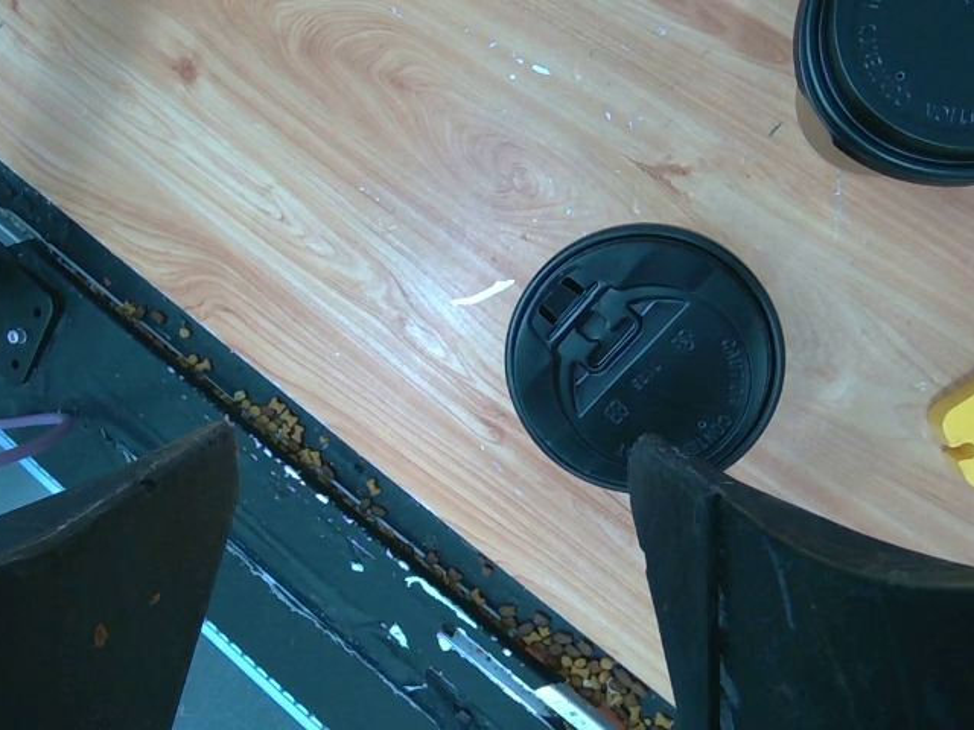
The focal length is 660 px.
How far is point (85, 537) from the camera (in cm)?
8.9
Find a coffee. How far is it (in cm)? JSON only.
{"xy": [953, 69], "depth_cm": 17.1}
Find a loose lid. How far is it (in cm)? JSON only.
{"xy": [644, 358], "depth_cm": 20.5}
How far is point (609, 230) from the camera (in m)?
0.212
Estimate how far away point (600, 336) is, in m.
0.209
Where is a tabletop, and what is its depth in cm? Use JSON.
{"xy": [321, 168], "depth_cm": 34.0}
